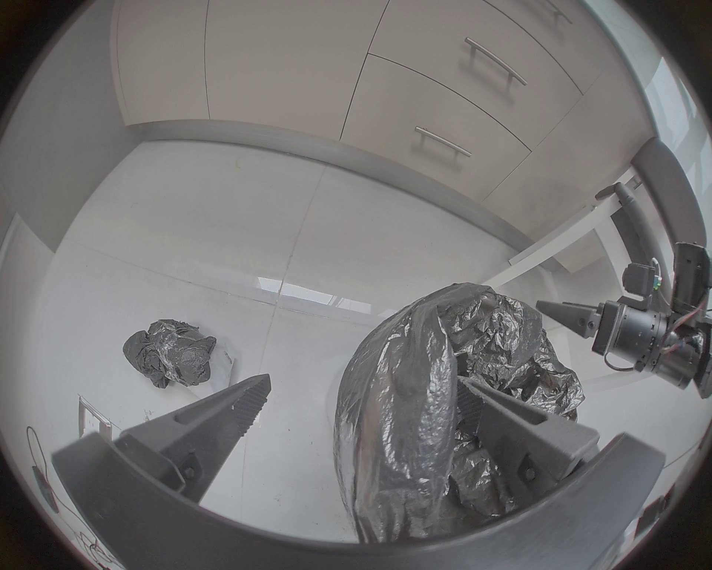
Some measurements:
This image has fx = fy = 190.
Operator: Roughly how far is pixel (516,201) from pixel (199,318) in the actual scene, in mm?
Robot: 862 millimetres
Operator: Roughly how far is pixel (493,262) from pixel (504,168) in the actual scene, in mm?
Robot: 328 millimetres
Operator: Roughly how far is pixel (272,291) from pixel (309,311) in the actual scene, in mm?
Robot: 79 millimetres
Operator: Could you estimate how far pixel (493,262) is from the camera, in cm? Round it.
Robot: 60 centimetres
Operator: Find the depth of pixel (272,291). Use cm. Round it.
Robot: 34 centimetres
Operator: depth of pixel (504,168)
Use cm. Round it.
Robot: 39 centimetres
